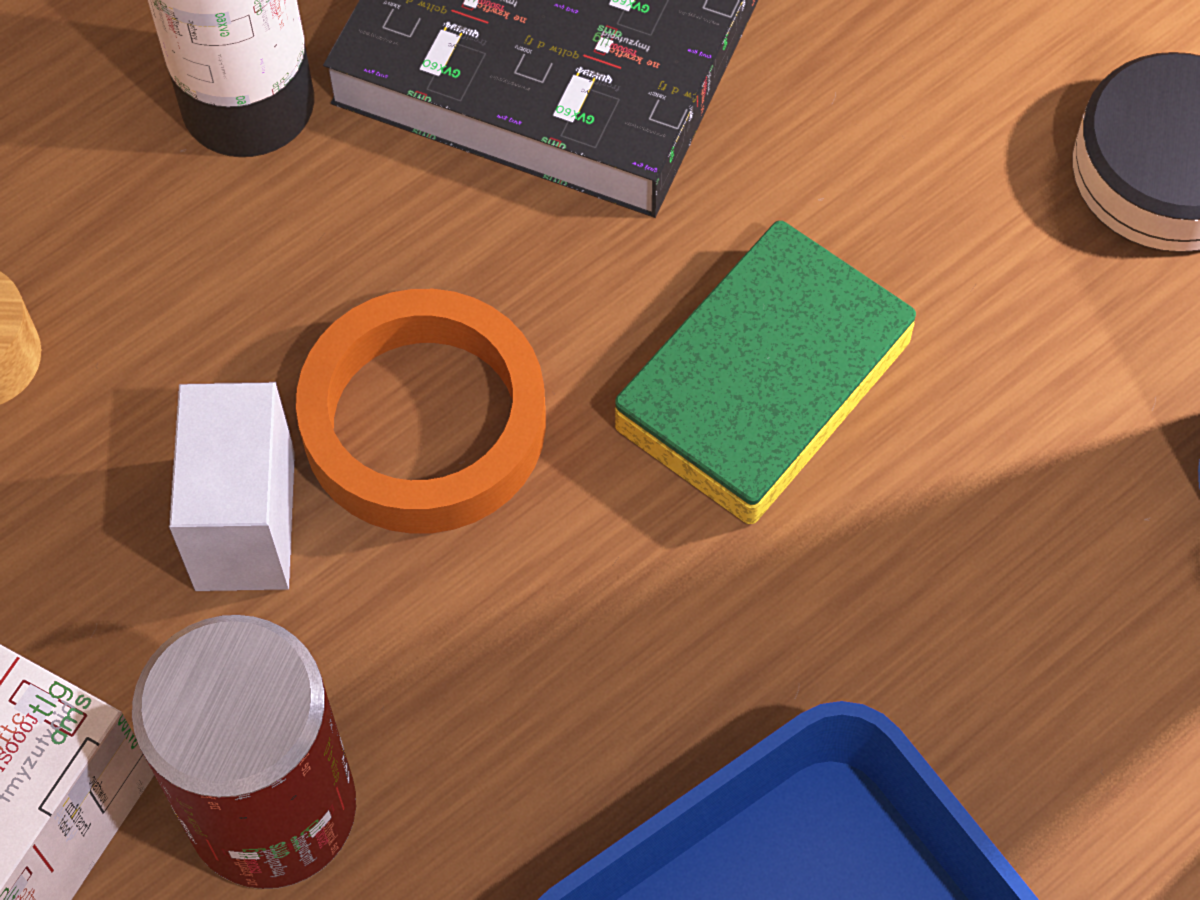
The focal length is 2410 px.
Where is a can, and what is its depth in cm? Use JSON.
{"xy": [246, 750], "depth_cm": 81.7}
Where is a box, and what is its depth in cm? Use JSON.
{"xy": [233, 486], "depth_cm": 92.4}
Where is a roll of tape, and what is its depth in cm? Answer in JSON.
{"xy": [409, 327], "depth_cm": 101.1}
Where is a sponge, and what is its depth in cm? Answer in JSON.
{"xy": [764, 371], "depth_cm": 98.8}
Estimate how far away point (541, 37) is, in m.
1.056
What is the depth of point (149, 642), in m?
0.965
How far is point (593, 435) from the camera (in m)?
1.005
